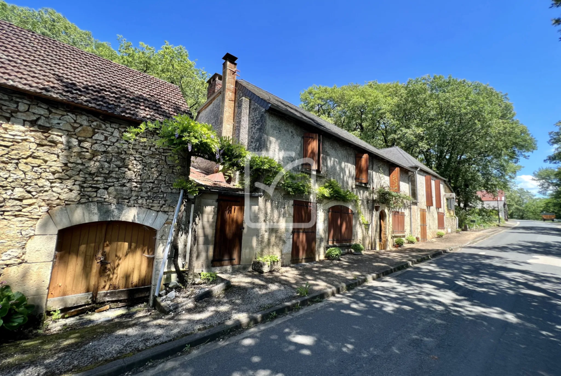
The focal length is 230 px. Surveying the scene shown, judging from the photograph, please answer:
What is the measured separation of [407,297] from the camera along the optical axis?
515cm

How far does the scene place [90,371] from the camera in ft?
8.46

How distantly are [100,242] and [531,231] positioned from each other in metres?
35.0

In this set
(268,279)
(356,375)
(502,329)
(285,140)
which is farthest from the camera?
(285,140)

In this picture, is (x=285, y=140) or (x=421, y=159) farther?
(x=421, y=159)

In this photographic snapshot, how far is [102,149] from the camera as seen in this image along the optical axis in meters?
4.71

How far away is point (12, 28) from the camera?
554cm

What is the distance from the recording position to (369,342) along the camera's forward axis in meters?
3.31

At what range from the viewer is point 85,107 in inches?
176

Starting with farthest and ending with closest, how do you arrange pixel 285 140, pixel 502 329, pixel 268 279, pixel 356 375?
pixel 285 140
pixel 268 279
pixel 502 329
pixel 356 375

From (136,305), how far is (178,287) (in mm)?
1009

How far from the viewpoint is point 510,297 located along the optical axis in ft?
17.1

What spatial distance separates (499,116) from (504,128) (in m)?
2.81

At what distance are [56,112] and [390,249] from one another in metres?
13.6

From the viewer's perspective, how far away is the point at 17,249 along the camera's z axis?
3.87m

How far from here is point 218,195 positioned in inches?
254

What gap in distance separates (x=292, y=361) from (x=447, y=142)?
2661 cm

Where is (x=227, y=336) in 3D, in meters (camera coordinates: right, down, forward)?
(-0.83, 2.31, 3.52)

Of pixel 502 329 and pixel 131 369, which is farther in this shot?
pixel 502 329

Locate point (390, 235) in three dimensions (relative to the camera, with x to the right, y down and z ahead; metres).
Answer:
(6.05, 2.64, 12.40)

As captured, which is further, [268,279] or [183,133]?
[268,279]

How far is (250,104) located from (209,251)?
533cm

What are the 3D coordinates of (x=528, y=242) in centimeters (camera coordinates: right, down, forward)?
(1640, 358, 1490)
